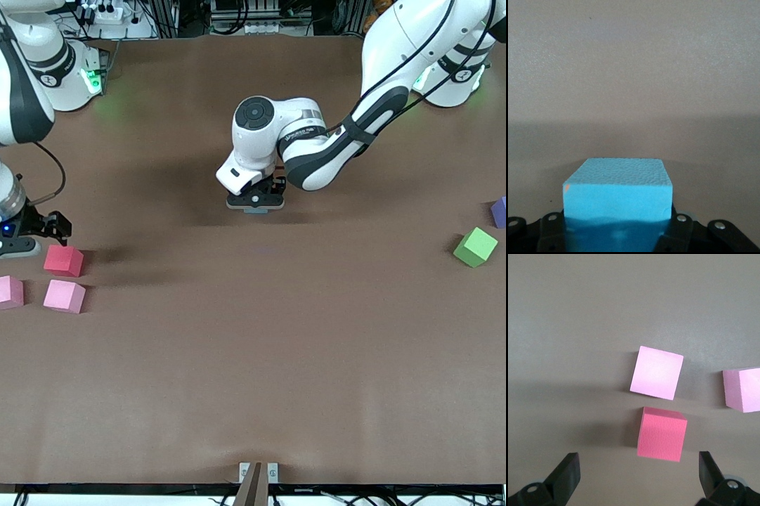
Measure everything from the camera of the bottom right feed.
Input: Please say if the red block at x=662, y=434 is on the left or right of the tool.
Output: Right.
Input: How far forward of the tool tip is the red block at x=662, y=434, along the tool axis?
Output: Roughly 10.6 cm.
